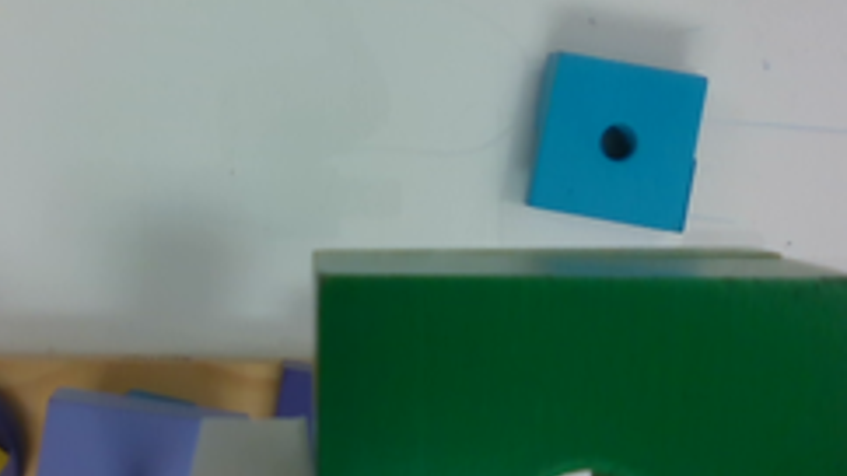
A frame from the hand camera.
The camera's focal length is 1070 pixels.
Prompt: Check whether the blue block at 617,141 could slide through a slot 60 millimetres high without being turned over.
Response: Yes.

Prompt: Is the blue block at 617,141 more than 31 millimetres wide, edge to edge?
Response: Yes.

